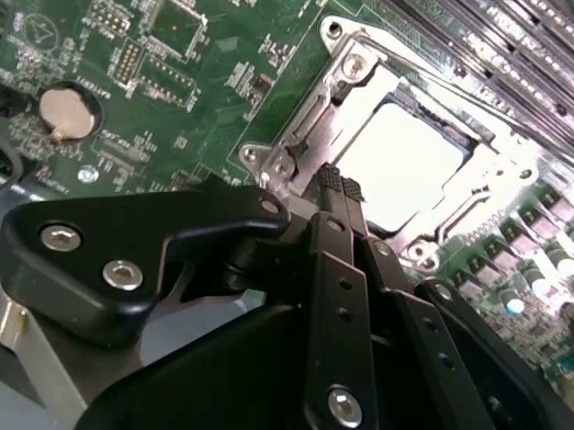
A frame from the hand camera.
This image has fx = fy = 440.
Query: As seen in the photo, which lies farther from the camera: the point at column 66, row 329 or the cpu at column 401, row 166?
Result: cpu at column 401, row 166
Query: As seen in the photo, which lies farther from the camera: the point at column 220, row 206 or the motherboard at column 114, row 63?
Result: motherboard at column 114, row 63
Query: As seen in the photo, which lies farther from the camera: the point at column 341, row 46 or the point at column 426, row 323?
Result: point at column 341, row 46
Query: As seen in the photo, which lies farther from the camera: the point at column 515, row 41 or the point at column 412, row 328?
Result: point at column 515, row 41
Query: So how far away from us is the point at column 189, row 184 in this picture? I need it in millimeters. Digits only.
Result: 183
